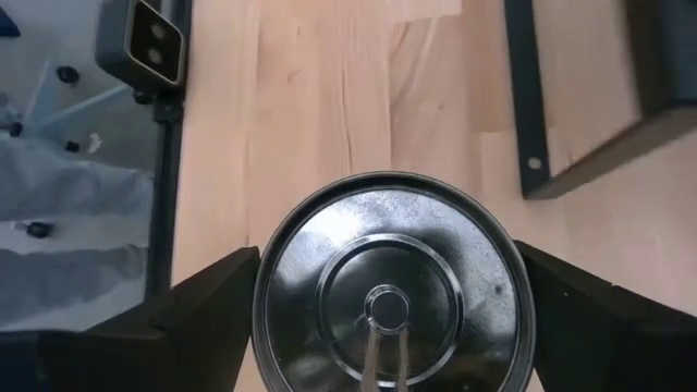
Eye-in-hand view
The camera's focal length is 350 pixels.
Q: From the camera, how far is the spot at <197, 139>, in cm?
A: About 25.0cm from the camera.
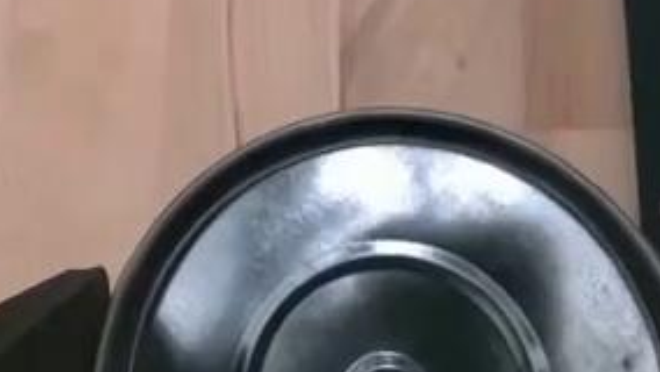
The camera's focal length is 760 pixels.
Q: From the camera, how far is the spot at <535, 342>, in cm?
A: About 9.3cm from the camera.
